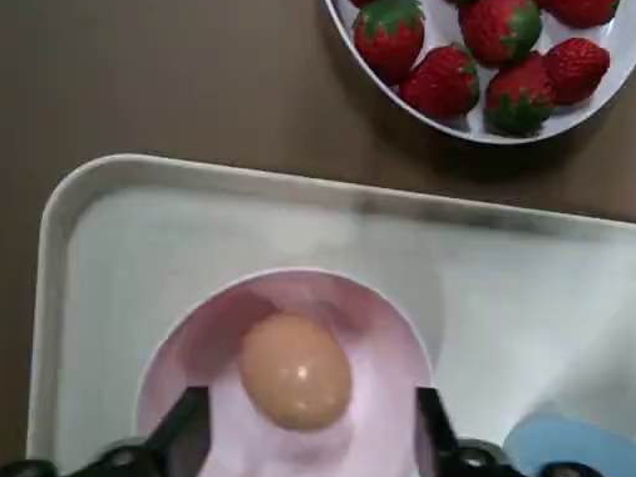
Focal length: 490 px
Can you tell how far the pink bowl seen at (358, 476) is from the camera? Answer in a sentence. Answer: As far as I can tell, the pink bowl seen at (358, 476) is 22.7 centimetres from the camera.
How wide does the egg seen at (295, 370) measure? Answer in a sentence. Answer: The width across the egg seen at (295, 370) works out to 4.6 centimetres.
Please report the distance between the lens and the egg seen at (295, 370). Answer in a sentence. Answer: The photo places the egg seen at (295, 370) at a depth of 16.8 centimetres.
